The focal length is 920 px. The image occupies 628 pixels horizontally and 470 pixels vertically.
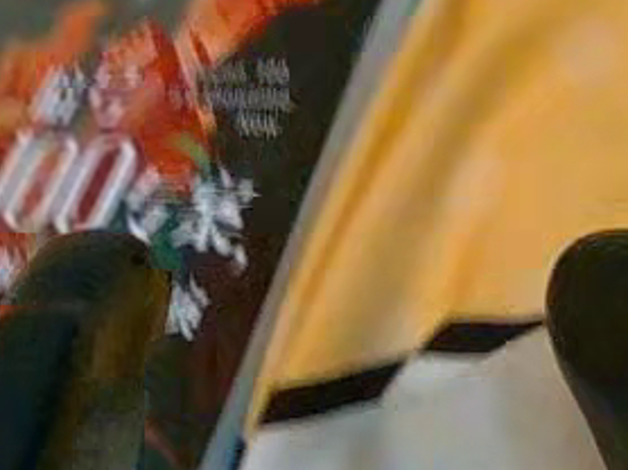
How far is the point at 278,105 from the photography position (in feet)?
0.59

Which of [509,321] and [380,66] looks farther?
[380,66]

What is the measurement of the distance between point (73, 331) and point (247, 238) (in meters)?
0.09

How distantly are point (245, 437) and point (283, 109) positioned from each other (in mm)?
64

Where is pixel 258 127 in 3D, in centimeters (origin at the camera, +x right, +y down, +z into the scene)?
(-1.1, -2.1, 18.0)

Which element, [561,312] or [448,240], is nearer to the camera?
[561,312]

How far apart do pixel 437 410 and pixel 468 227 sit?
0.102 feet

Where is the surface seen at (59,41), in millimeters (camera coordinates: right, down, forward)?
(-64, -48, 226)

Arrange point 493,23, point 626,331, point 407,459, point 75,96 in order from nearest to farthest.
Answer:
1. point 626,331
2. point 407,459
3. point 493,23
4. point 75,96

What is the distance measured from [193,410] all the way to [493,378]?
5.3 centimetres

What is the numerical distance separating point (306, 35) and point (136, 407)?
11.0 cm

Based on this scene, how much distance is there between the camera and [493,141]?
0.16 metres

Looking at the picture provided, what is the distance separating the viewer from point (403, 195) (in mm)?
161

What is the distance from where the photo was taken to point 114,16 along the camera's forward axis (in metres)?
0.22

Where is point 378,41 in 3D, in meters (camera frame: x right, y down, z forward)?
(0.013, -0.038, 0.179)

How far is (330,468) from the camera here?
0.480 ft

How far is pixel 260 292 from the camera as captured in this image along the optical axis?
16.3 centimetres

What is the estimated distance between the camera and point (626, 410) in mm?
90

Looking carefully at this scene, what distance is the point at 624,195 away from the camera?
14.5 cm

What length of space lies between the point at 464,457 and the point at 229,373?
0.145 ft

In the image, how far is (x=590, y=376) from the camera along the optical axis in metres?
0.10

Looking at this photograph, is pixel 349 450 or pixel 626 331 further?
pixel 349 450

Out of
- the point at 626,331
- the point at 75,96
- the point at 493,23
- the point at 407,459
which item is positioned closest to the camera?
the point at 626,331
